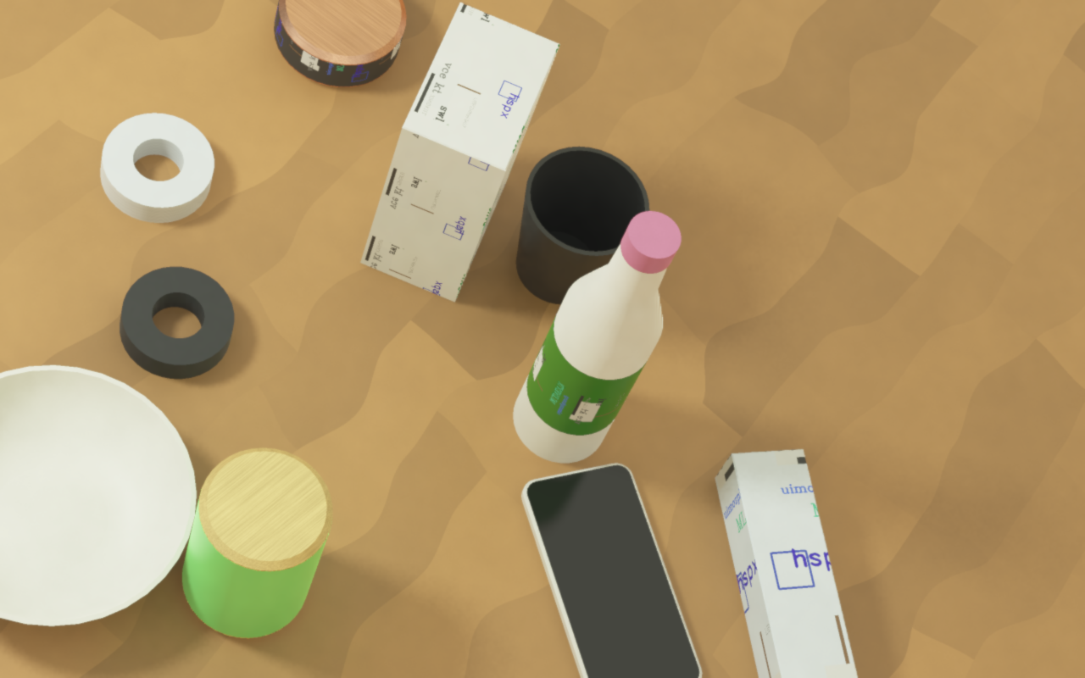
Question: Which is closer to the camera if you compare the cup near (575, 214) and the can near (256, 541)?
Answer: the can

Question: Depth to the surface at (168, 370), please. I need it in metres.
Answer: roughly 1.45 m

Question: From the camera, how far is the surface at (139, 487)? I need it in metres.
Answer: roughly 1.41 m

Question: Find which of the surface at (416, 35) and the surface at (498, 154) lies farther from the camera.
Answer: the surface at (416, 35)

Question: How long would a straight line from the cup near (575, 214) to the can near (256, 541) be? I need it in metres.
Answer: roughly 0.36 m

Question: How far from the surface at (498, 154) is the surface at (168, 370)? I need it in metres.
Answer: roughly 0.24 m

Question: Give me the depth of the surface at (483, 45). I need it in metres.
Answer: roughly 1.43 m

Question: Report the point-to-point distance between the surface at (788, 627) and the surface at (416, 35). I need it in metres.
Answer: roughly 0.48 m

